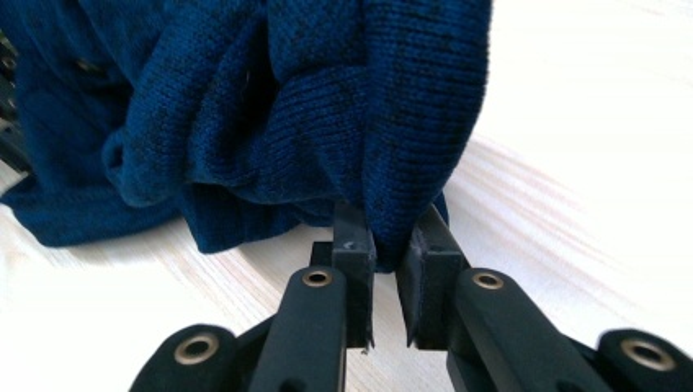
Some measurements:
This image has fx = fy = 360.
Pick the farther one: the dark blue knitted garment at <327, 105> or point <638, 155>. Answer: point <638, 155>
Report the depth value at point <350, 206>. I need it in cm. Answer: 9.3 cm
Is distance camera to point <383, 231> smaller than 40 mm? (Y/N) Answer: N
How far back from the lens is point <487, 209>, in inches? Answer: 7.1 in
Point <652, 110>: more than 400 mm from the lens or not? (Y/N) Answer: N
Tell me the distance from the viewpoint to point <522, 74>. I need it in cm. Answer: 23.0 cm
